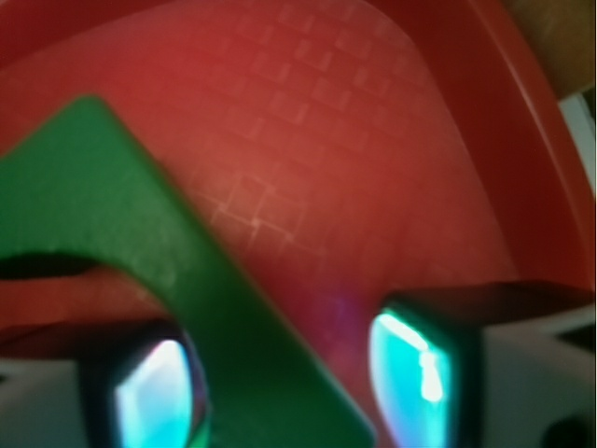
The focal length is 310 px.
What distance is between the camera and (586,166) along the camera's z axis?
9.1cm

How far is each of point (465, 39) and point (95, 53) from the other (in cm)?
8.8

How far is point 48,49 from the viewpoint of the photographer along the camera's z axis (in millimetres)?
68

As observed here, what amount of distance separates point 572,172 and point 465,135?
26mm

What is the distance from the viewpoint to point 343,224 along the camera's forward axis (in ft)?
0.238

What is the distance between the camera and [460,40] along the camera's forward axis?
0.229 feet

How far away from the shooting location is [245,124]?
7.2cm

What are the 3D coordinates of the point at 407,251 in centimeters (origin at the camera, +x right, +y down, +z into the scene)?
(3.0, 0.6, 7.4)

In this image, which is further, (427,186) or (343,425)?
(427,186)

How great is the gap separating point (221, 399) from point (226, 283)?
14 millimetres

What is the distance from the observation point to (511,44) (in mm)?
64

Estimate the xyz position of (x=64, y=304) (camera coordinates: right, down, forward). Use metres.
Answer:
(-0.047, 0.016, 0.063)

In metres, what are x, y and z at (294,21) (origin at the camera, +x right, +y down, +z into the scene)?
(0.003, -0.053, 0.076)

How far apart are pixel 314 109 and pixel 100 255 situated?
0.058 m

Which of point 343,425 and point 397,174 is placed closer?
point 343,425

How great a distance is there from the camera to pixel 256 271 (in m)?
0.069

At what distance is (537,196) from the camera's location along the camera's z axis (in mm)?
67

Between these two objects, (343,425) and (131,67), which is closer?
(343,425)

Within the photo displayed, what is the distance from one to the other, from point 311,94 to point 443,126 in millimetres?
36

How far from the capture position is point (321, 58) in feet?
0.249
